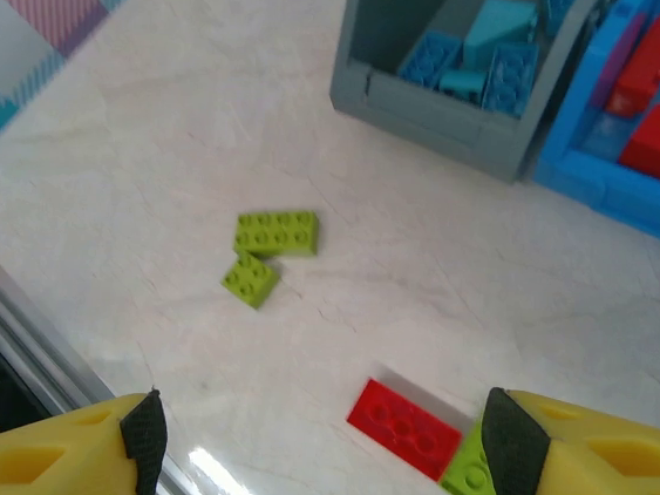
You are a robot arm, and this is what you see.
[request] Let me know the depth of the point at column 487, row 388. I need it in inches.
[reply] 11.7
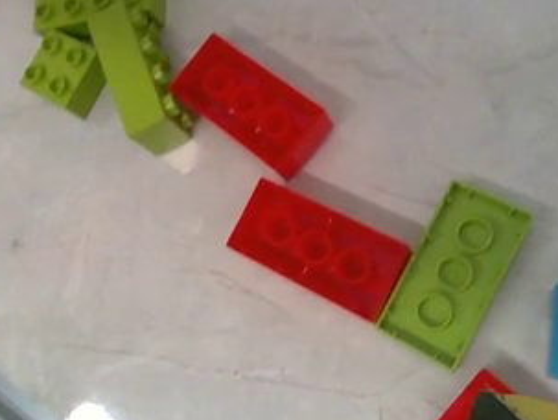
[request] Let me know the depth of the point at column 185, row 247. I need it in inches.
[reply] 12.4
